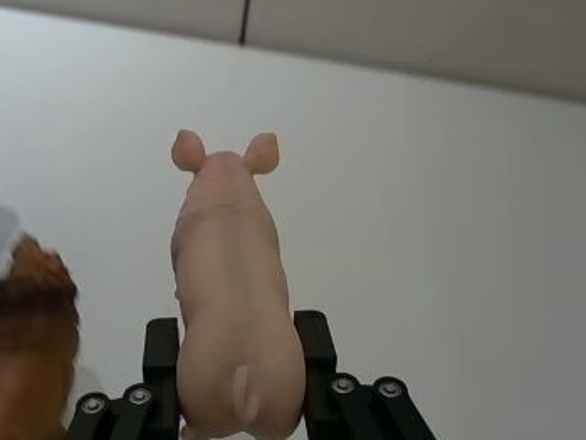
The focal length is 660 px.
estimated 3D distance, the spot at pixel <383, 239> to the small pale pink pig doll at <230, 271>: 21 cm.
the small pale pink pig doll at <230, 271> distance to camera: 17 cm.
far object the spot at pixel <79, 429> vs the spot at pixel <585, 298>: The spot at pixel <585, 298>.
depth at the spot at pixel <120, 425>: 14 cm.
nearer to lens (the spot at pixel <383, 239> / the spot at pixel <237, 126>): The spot at pixel <383, 239>.
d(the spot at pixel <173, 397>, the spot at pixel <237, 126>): 29 cm.
